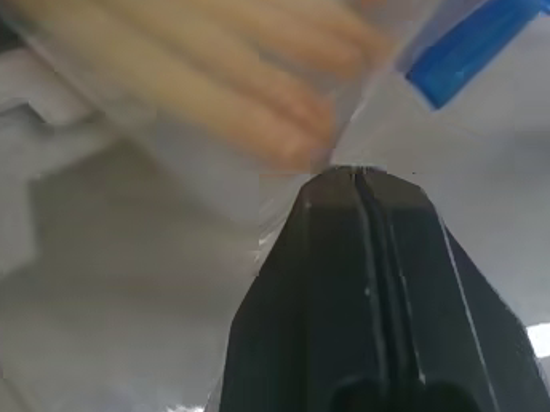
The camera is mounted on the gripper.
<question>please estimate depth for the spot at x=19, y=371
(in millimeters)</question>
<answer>105 mm, roughly.</answer>
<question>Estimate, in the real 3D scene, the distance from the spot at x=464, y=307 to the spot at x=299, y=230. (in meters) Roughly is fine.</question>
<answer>It comes to 0.02 m.</answer>
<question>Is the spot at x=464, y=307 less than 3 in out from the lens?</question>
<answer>Yes</answer>
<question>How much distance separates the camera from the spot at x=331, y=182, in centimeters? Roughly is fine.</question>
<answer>8 cm, roughly.</answer>
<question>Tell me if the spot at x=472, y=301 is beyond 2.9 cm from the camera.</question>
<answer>Yes</answer>
